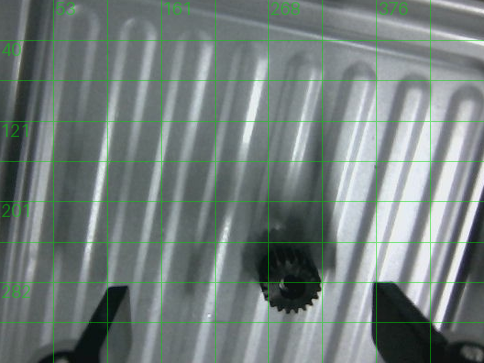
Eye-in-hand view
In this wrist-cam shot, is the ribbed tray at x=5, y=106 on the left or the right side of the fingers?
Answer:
Left.
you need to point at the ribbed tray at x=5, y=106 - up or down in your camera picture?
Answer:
Up.
